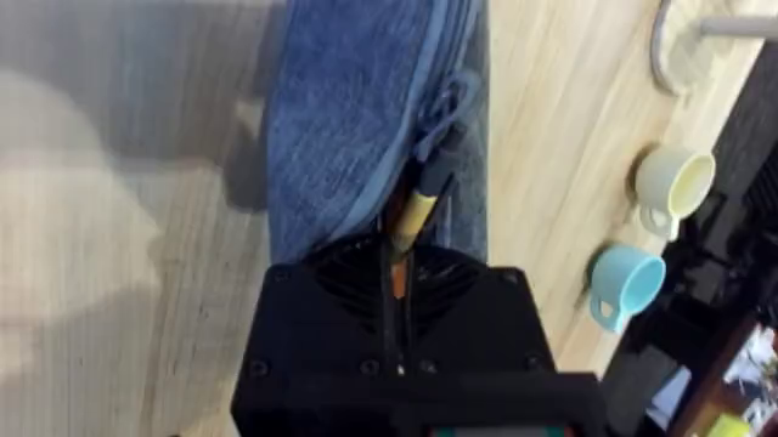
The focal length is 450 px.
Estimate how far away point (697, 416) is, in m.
1.034
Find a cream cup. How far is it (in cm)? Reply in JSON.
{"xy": [675, 188], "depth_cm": 37.4}
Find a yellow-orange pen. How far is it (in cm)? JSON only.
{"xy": [413, 216], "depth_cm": 17.7}
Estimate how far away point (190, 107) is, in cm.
19.8
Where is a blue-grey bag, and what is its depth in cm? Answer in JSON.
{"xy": [351, 109], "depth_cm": 17.5}
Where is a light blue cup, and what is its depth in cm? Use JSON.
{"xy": [626, 285], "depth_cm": 36.3}
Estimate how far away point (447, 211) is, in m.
0.181
